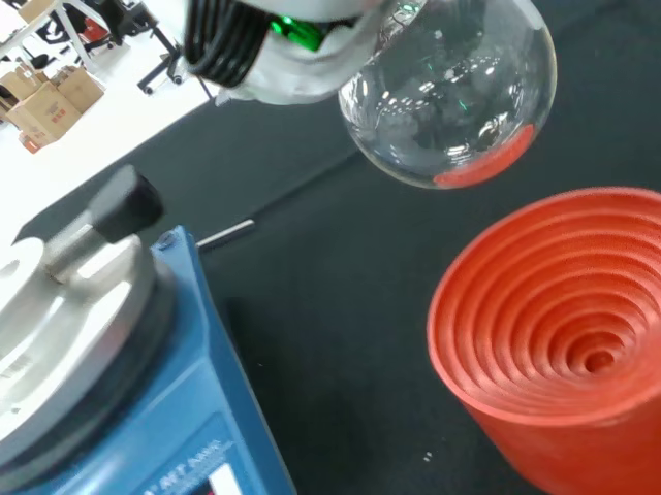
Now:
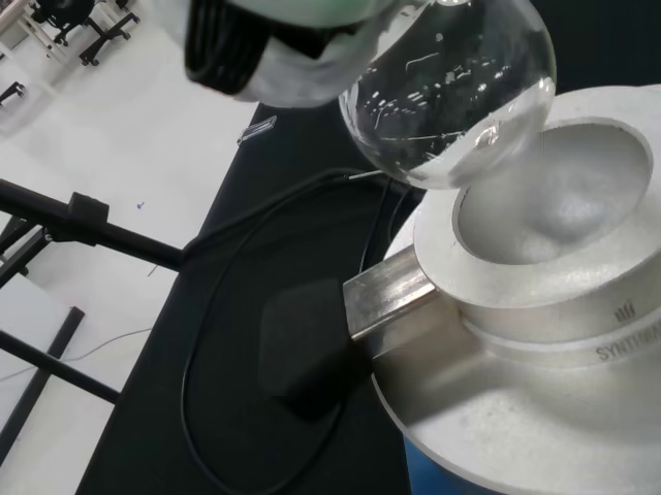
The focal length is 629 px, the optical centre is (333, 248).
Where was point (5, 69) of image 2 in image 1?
out of view
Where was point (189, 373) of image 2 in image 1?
out of view
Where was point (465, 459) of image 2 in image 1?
out of view
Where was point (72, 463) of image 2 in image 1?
out of view
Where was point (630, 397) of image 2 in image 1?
[1, 402]
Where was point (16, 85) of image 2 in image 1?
out of view
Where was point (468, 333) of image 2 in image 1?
out of view
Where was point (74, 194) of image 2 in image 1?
out of view
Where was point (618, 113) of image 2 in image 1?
[20, 255]
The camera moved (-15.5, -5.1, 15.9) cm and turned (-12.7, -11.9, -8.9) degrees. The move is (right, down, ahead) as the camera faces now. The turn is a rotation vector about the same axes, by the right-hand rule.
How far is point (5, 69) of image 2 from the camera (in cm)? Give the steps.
Match in image 1: out of view, so can't triangulate
Estimated depth ≈ 638.9 cm
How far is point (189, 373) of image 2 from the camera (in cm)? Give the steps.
Match in image 1: out of view, so can't triangulate
Estimated depth ≈ 42.4 cm
